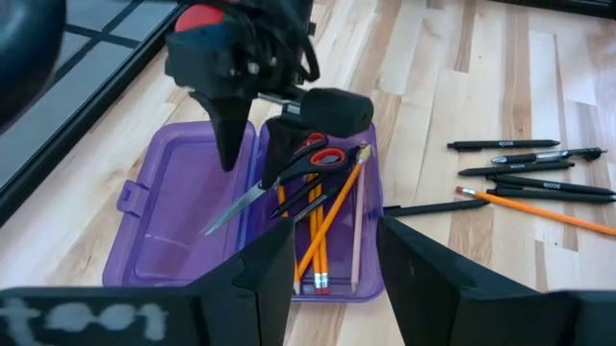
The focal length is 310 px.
Q1. Give me the depth of pixel column 141, row 70. Use cm. Answer in JSON.
A1. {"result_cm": 49.2}

Q2. In this image, is pixel column 104, row 276 over 20 centimetres away from the camera? Answer in JSON.
A2. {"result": true}

Q3. What's the distance to pixel column 451, row 146 from the camera position? Use cm. Answer in JSON.
A3. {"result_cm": 40.2}

Q4. What's the depth of pixel column 490, row 248 in this frame? Use cm. Answer in JSON.
A4. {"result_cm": 33.5}

